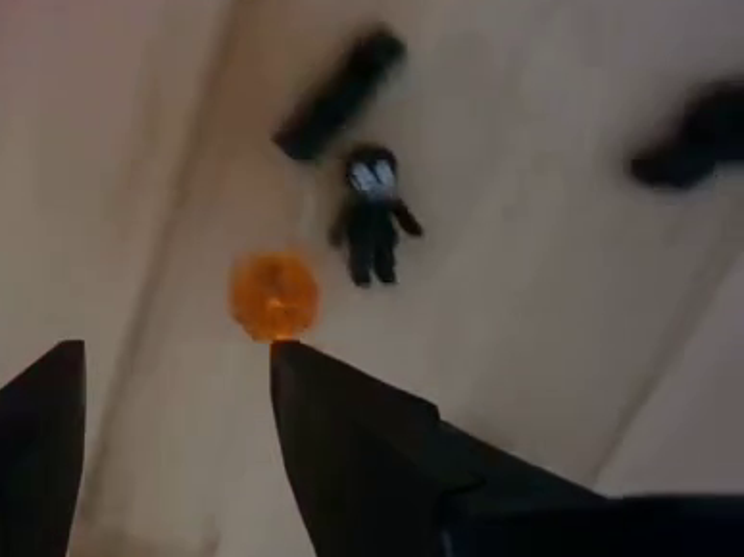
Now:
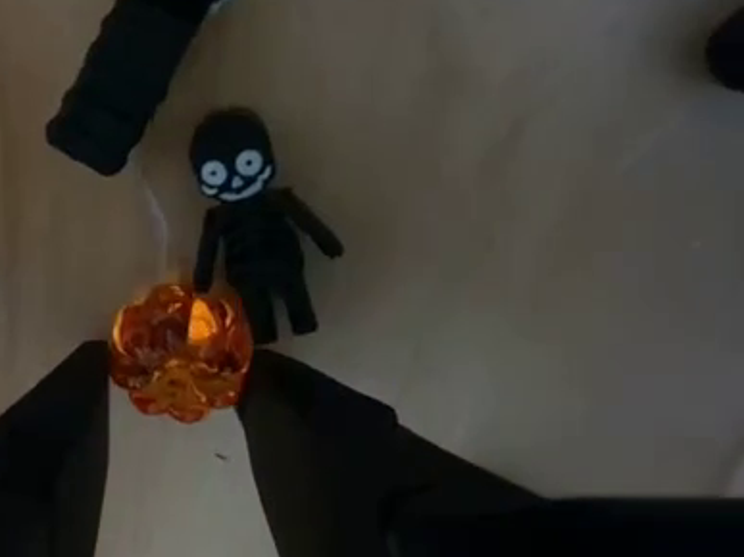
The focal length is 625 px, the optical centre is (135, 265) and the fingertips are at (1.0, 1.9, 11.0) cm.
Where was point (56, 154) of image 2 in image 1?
[271, 146]
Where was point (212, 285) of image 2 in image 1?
[341, 240]
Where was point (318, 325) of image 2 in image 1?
[400, 280]
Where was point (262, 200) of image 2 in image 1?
[386, 197]
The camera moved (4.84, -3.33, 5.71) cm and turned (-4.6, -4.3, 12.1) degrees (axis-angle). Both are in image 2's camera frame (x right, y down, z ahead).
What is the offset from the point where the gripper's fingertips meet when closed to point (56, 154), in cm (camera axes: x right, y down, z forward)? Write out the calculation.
Match in image 1: (271, 146)
Lens distortion: small
Corrected for the turn = (271, 146) rotated by (4.6, 4.3, -12.1) degrees = (289, 59)
Shift in x = 289 - 56 = 233 px
Pixels from centre = 289 - 135 = 154 px
Depth = (focal length * move right - pixels from centre * move ahead) / shift = (625 * 4.84 - 154 * 5.71) / 233 = (3025 - 879.34) / 233 = 2145.66 / 233 = 9.2 cm
Right of the camera = (x - centre x) * depth / focal length = (56 - 135) * 9.2 / 625 = -1.2 cm
Down from the camera = (y - centre y) * depth / focal length = (154 - 265) * 9.2 / 625 = -1.6 cm
From the fingertips = (right, down, depth) - fingertips = (-1.2, -1.6, 9.2) - (1.0, 1.9, 11.0) = (-2.2, -3.5, -1.8) cm
Between the fingers? no
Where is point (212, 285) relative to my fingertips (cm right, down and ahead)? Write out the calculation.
Match in image 1: (341, 240)
Lens distortion: small
Corrected for the turn = (341, 240) rotated by (4.6, 4.3, -12.1) degrees = (381, 139)
Shift in x = 381 - 212 = 169 px
Pixels from centre = 381 - 135 = 246 px
Depth = (focal length * move right - pixels from centre * move ahead) / shift = (625 * 4.84 - 246 * 5.71) / 169 = (3025 - 1404.66) / 169 = 1620.34 / 169 = 9.6 cm
Right of the camera = (x - centre x) * depth / focal length = (212 - 135) * 9.6 / 625 = 1.2 cm
Down from the camera = (y - centre y) * depth / focal length = (285 - 265) * 9.6 / 625 = 0.3 cm
From the fingertips = (right, down, depth) - fingertips = (1.2, 0.3, 9.6) - (1.0, 1.9, 11.0) = (0.2, -1.6, -1.4) cm
Between the fingers? no
